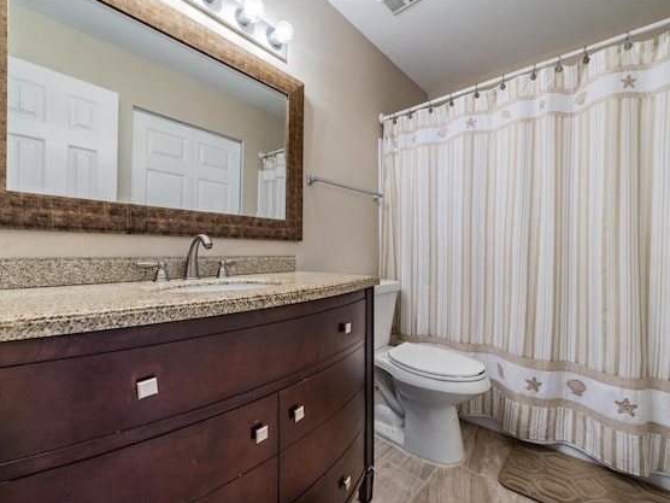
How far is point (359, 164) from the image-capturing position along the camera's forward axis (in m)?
2.05

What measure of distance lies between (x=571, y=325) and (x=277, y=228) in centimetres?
151

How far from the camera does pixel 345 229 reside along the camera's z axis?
193cm

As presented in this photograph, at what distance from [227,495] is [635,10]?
9.57 ft

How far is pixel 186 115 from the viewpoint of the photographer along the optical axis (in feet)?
4.07

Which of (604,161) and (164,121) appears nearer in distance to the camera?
(164,121)

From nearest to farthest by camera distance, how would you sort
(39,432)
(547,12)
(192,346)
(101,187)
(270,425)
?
1. (39,432)
2. (192,346)
3. (270,425)
4. (101,187)
5. (547,12)

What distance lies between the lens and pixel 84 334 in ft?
1.72

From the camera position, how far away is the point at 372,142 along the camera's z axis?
217cm

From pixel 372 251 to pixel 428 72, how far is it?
1.47m

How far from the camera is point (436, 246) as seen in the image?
1.95 metres

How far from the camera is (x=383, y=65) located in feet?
7.27

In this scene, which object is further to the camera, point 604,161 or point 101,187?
point 604,161

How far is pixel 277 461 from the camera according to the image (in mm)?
816

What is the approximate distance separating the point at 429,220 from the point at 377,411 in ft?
3.97

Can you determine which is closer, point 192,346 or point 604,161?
point 192,346

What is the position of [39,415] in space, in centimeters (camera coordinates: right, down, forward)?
(-45, 25, 49)

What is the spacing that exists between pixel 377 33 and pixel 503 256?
5.25 ft

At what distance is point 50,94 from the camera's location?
3.07 feet

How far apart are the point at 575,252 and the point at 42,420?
1.92m

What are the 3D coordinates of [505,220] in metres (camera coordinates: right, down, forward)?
(0.94, -0.17, 1.69)

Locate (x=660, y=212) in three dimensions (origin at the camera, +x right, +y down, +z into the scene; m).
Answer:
(1.39, -0.16, 1.29)

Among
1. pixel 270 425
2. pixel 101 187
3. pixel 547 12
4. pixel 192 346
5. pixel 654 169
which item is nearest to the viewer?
pixel 192 346
